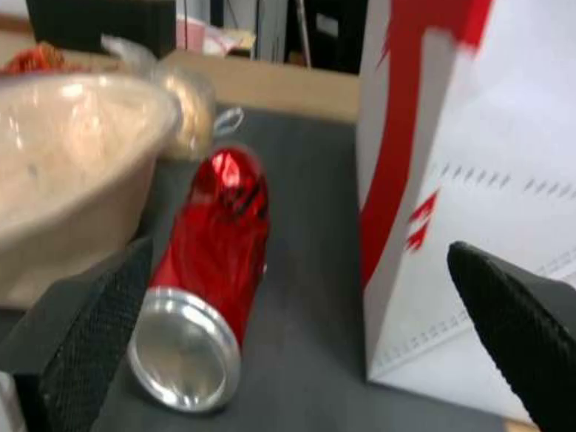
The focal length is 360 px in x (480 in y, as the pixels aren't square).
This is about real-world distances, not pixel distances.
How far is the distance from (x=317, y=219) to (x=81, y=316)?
0.775ft

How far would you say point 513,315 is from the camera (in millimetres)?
94

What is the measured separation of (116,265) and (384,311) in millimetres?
125

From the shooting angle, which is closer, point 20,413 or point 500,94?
point 20,413

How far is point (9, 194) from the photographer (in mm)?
240

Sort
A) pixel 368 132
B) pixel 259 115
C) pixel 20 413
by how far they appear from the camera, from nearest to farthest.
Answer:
pixel 20 413 < pixel 368 132 < pixel 259 115

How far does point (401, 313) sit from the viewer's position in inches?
6.71

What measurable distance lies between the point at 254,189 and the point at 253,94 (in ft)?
1.053

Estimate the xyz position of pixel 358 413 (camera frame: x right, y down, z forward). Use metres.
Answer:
(0.035, 0.074, 0.177)

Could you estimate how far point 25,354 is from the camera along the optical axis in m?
0.068

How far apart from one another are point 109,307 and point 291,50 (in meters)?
2.750

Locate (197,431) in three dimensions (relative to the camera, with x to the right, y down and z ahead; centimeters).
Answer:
(-4.2, 7.5, 16.2)

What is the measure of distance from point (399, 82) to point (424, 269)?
0.238 feet

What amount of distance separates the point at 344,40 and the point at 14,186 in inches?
98.66

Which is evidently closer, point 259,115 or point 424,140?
point 424,140

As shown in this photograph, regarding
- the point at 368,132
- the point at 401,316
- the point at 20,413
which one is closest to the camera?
the point at 20,413

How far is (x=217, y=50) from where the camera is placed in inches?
44.49

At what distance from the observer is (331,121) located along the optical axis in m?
0.479

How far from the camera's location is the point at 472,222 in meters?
0.151

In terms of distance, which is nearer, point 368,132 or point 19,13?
point 368,132

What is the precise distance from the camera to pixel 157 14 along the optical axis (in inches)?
23.91

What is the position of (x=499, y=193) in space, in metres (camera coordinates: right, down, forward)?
(0.083, -0.007, 0.146)

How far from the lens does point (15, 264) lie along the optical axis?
0.540ft
